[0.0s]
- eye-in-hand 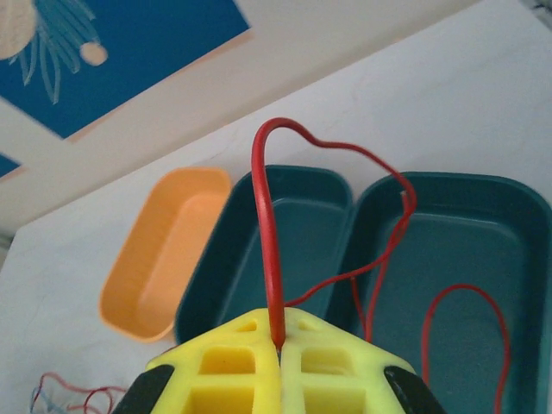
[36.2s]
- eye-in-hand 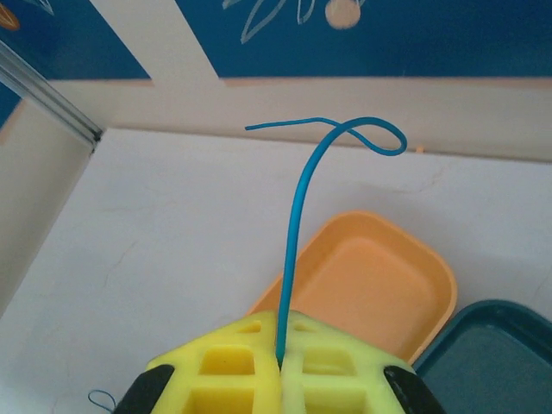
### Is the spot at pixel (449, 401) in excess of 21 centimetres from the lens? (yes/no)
Yes

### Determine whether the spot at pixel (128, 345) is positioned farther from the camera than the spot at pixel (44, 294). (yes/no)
No

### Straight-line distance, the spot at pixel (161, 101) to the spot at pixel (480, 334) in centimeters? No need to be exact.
56 centimetres

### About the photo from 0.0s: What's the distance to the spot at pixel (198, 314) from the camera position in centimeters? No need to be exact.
40 centimetres

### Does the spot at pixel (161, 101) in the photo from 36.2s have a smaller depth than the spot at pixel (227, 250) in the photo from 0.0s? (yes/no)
No

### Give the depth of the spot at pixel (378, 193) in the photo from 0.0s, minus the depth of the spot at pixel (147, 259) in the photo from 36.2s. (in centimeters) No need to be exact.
-19 centimetres

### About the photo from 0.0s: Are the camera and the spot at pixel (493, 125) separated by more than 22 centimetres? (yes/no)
Yes

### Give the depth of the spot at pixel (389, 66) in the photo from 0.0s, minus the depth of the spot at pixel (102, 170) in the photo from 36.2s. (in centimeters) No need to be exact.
-16 centimetres

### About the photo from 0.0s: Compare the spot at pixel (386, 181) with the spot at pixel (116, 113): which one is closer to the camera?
The spot at pixel (386, 181)

